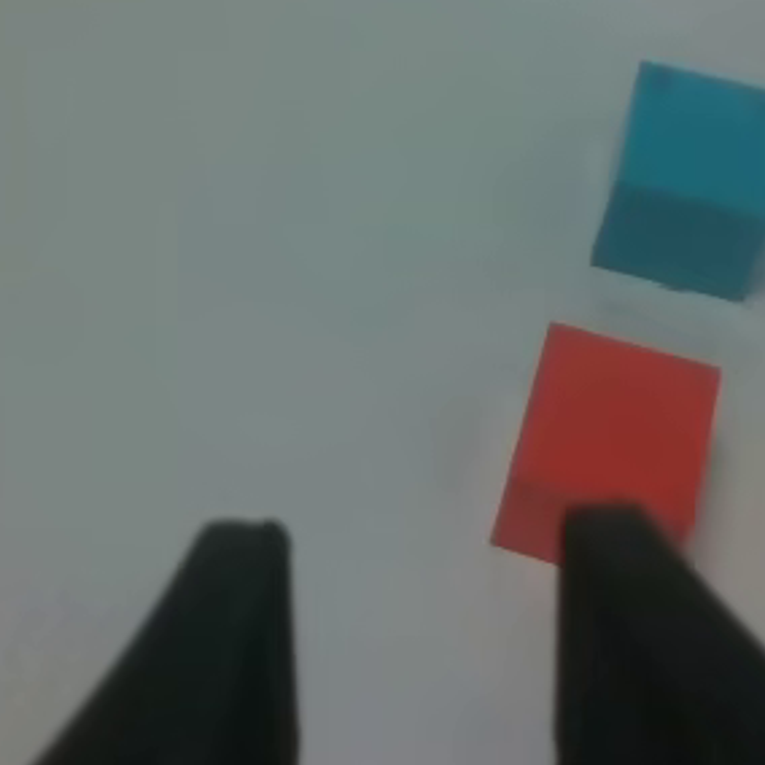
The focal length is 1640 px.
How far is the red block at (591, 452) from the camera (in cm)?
35.2
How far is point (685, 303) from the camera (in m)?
0.426
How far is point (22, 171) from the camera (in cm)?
43.7
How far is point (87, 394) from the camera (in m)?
0.396
